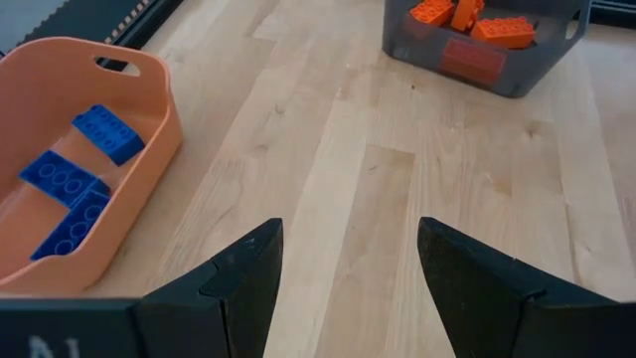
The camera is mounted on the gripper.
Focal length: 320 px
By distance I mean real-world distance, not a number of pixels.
The Euclidean distance from the spot at (384, 232) to the spot at (264, 131) measures 15.6cm.
Going straight from the spot at (401, 200) to the spot at (492, 282) covers 22.8cm.
Relative to the camera, the spot at (170, 131) sits at a depth of 28.3cm.
Between the spot at (492, 282) and the spot at (384, 232), the one lying at greater depth is the spot at (384, 232).
Between the spot at (264, 131) and the spot at (147, 185), the one more in the foreground is the spot at (147, 185).
The scene depth at the spot at (242, 194) is 29.4cm.
